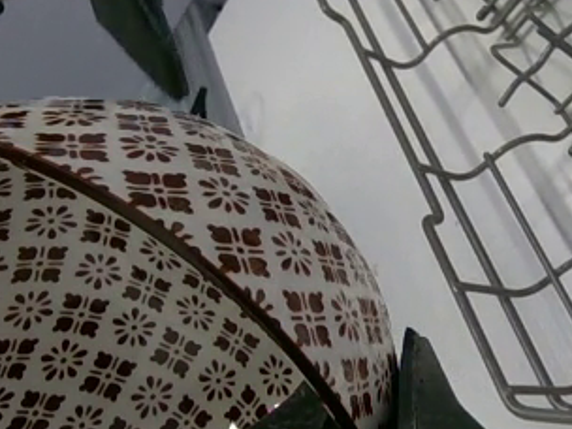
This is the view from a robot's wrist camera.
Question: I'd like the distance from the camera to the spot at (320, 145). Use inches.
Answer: 24.7

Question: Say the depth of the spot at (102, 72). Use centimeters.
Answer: 91.0

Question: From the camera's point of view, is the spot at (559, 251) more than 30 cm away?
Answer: Yes.

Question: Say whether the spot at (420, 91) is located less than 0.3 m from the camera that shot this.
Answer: No.

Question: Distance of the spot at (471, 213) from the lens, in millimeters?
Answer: 474

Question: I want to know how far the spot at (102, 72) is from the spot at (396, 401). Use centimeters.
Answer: 86.0

